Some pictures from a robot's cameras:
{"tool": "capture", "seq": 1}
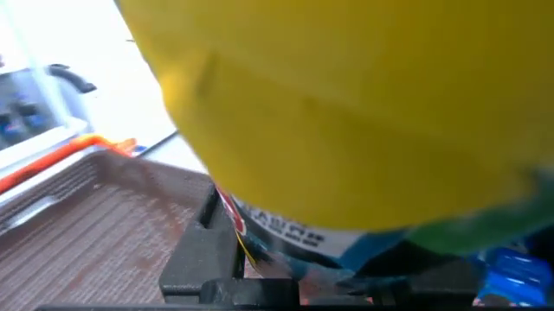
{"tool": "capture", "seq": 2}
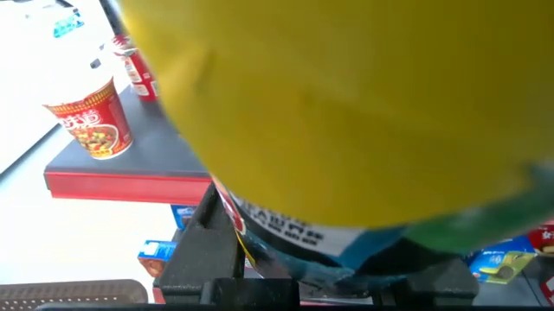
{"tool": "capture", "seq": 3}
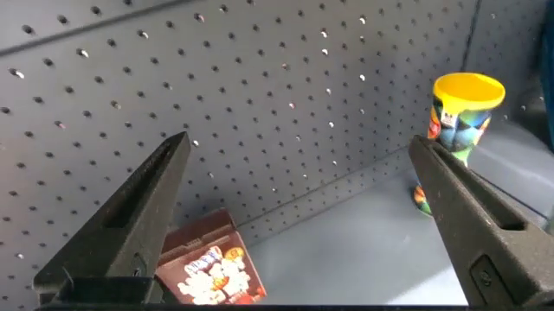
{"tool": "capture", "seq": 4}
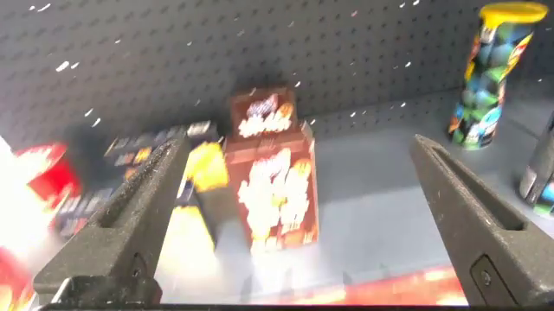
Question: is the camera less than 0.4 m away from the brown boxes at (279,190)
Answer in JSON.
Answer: {"result": true}

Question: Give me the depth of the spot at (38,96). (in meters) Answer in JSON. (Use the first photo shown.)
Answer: {"result_m": 1.46}

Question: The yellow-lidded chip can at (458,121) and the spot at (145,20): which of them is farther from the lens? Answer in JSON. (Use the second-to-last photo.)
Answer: {"result": "yellow-lidded chip can at (458,121)"}

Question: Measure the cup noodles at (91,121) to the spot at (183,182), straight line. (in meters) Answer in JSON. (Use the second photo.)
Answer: {"result_m": 0.14}

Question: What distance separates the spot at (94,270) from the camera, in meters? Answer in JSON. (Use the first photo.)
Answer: {"result_m": 0.49}

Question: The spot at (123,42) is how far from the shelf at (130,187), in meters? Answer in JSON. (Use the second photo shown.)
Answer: {"result_m": 0.25}

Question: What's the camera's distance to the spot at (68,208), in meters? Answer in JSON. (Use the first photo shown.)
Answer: {"result_m": 0.59}

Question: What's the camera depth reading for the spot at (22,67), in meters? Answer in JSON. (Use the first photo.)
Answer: {"result_m": 1.39}

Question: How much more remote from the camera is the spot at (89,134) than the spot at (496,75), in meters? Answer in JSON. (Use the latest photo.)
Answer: {"result_m": 0.08}

